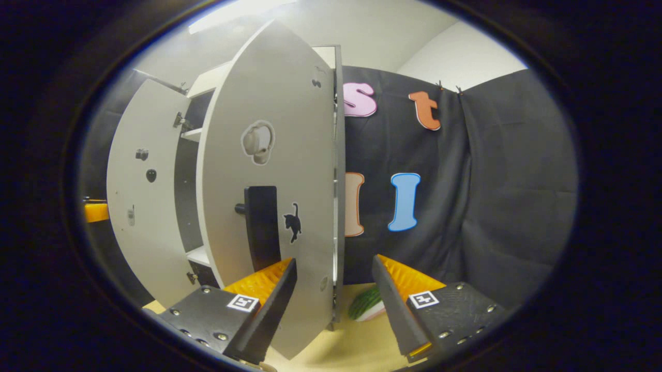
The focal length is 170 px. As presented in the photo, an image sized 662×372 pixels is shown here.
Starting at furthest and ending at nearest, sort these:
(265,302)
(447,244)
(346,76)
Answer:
(447,244) > (346,76) > (265,302)

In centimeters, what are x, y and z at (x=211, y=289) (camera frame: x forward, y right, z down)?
(6.4, -7.4, 7.0)

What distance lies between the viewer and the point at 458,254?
0.73 metres

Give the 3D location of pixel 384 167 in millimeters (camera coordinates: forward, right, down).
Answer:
(713, 238, -115)

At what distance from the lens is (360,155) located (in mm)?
698

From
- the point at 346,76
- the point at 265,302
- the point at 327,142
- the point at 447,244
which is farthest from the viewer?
the point at 447,244

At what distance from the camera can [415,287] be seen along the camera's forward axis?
0.277 ft

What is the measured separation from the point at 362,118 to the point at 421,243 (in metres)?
0.79

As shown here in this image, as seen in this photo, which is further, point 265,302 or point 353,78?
point 353,78

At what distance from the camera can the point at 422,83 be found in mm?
723

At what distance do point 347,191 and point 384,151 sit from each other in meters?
0.27

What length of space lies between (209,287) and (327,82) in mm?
423

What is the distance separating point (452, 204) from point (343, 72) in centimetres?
101.1

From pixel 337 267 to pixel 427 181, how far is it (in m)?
0.66

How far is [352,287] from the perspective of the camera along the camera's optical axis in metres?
0.77

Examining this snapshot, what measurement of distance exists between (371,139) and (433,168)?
0.37 m

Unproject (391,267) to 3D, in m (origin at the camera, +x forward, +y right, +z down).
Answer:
(0.120, 0.051, 0.074)

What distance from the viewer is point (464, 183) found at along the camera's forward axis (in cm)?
72.7

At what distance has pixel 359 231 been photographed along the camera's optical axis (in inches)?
28.60

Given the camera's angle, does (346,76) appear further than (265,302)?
Yes

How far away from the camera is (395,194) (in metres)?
0.73

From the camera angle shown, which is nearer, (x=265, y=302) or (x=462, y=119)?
(x=265, y=302)

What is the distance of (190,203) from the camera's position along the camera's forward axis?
41.7 cm
